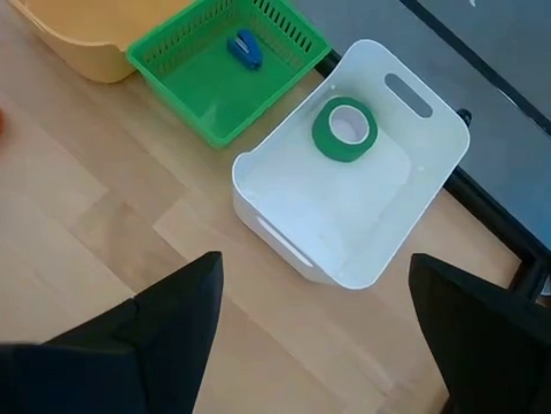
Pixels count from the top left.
How wide does the hand have to open to take the green tape roll seen at <344, 125> (centimeters)? Leave out the unit.
6.0

Range to the blue stapler seen at <245, 50> (centimeters)? Leave out the unit.
36.8

